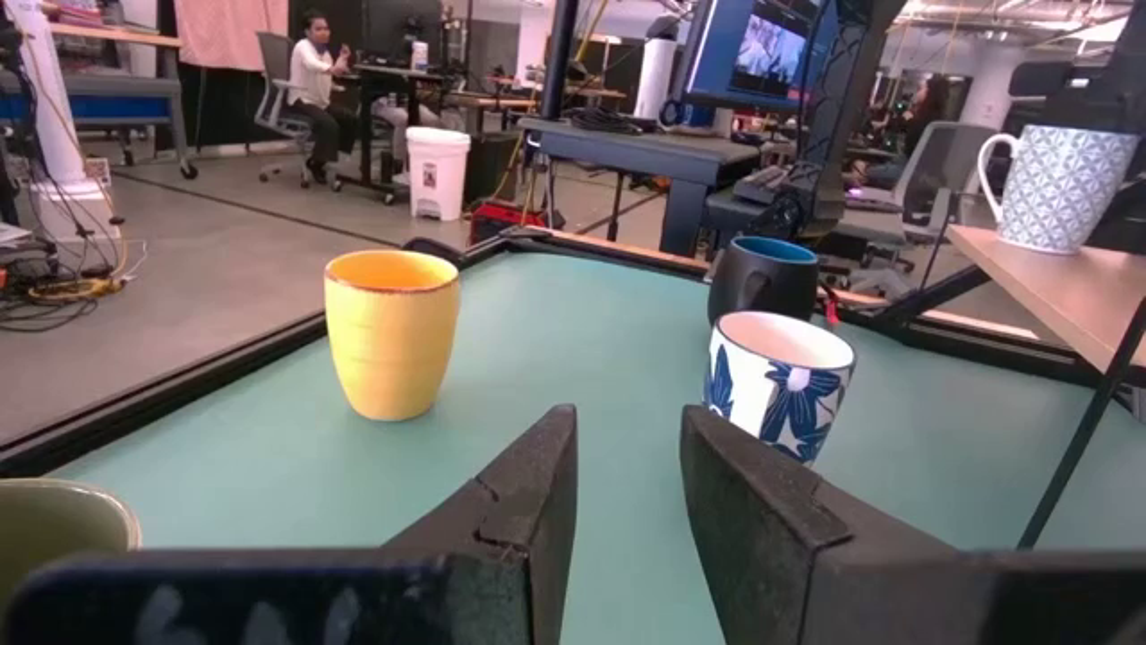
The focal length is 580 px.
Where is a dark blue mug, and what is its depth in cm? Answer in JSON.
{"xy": [765, 276], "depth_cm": 46.3}
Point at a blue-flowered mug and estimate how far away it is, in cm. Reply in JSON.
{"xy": [779, 380], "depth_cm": 31.1}
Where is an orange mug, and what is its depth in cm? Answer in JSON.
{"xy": [391, 332], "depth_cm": 36.9}
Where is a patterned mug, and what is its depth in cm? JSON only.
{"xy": [1066, 185], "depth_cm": 49.3}
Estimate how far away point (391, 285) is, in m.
0.416
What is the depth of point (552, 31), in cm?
121.4
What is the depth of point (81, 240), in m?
2.471
